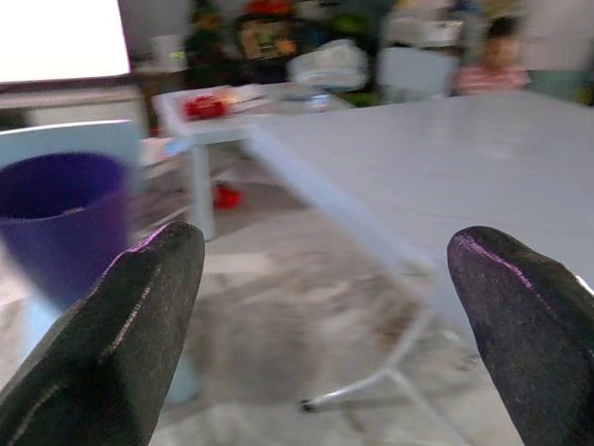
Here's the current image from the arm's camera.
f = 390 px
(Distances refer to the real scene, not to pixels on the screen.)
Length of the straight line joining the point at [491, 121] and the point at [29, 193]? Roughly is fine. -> ~101 centimeters
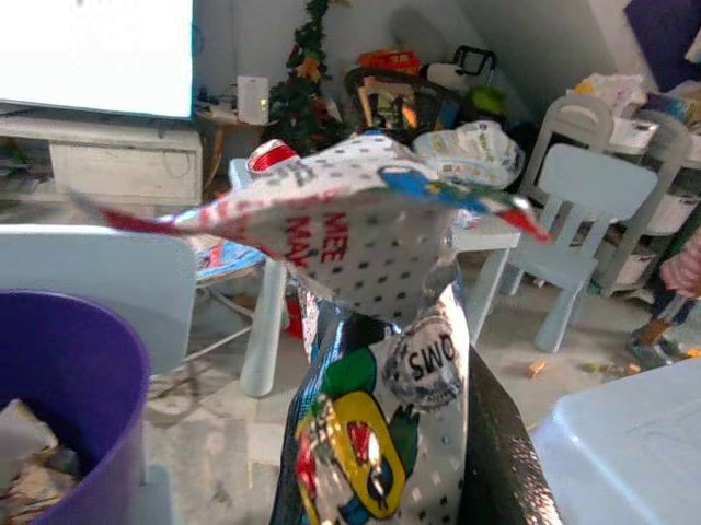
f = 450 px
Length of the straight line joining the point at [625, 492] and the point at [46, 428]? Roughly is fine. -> ~58 centimeters
